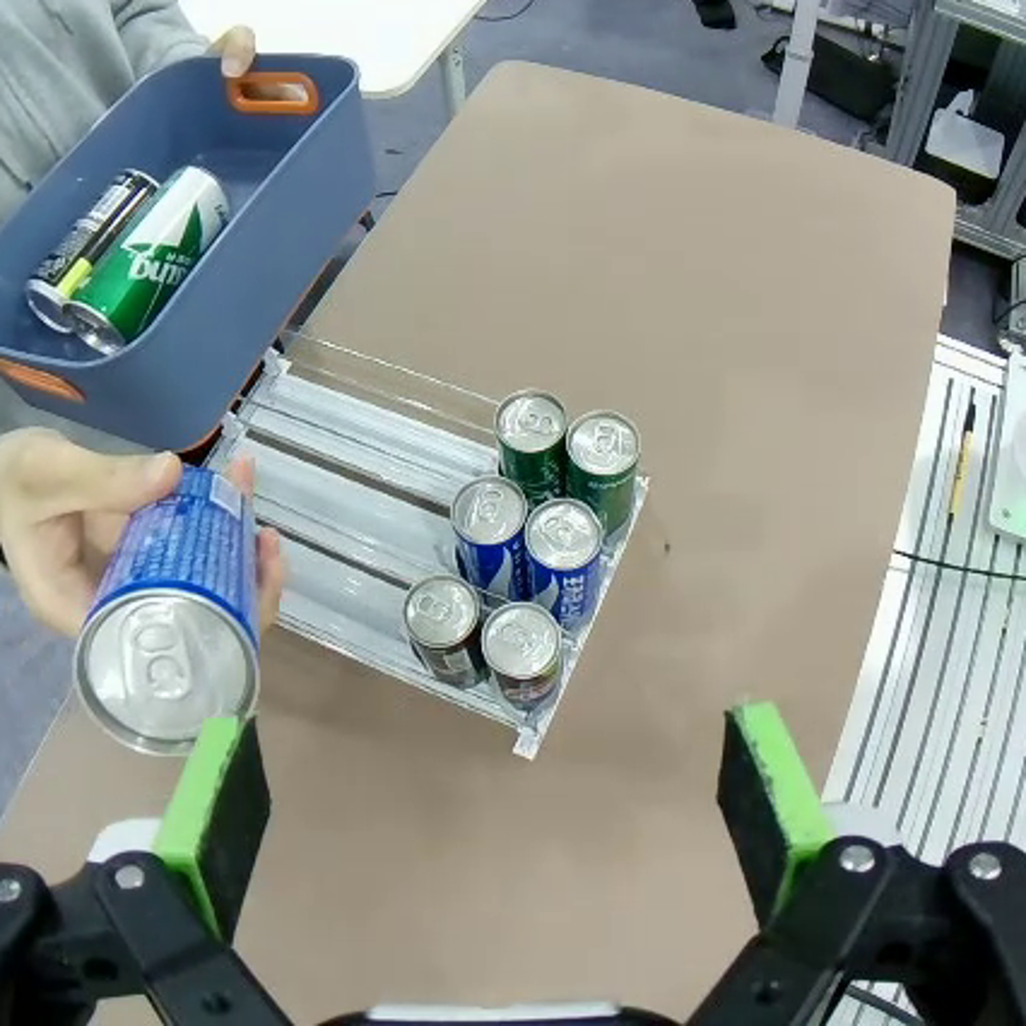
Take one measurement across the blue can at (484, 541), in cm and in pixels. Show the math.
Physical size ≈ 4.3 cm
Opposite edges: (458, 541), (523, 541)
Size in the image = 523 - 458 = 65 px
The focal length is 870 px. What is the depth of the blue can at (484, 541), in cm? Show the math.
Depth = focal length * physical size / size in the image = 870 * 4.3 / 65 = 57.6 cm
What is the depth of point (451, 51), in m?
1.307
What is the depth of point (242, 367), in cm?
50.6
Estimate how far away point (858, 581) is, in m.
0.680
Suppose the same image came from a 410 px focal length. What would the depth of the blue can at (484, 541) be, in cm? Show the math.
Depth = focal length * physical size / size in the image = 410 * 4.3 / 65 = 27.1 cm
